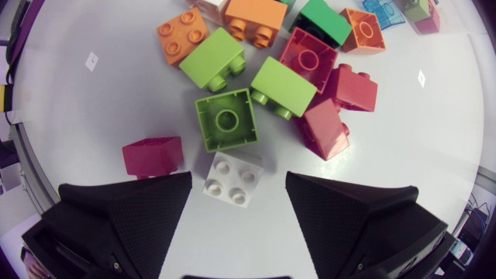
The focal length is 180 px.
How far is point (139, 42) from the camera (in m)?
0.114
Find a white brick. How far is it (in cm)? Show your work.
Location: (232, 178)
Edges: (210, 168), (257, 185)
Size in the image = sqrt((257 - 210)^2 + (185 - 168)^2) = 50 px
Actual size: about 3.1 cm
Depth = focal length * actual size / size in the image = 180 * 3.1 / 50 = 11.2 cm
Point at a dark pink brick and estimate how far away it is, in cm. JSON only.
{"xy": [151, 155], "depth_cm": 9.3}
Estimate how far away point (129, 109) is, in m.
0.121
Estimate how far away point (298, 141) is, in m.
0.122
